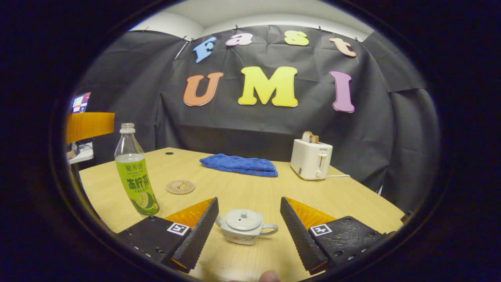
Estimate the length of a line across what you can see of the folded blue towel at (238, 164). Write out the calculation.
Actual size ≈ 34.8 cm
Endpoints: (199, 159), (276, 169)
Size in the image = √((276 − 199)² + (169 − 159)²) = 78 px
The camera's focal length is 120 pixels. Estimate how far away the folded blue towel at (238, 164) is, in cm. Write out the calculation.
Distance from the camera = focal length × actual size / size in the image = 120 × 34.8 / 78 = 53.5 cm
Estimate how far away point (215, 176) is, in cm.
44.6
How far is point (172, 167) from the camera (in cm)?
45.6
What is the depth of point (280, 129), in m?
0.675
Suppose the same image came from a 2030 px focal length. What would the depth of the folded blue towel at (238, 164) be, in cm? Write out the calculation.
Distance from the camera = focal length × actual size / size in the image = 2030 × 34.8 / 78 = 905.7 cm
